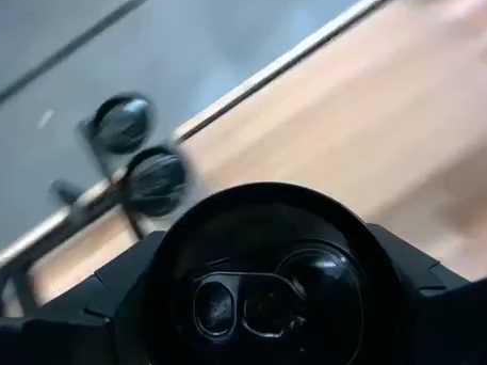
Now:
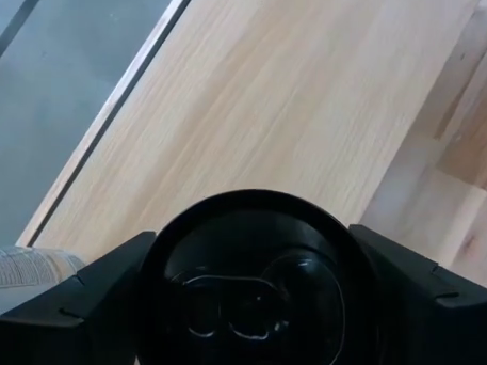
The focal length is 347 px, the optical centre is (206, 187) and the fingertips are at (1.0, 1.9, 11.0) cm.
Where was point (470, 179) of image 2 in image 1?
[458, 228]
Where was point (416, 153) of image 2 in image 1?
[418, 207]
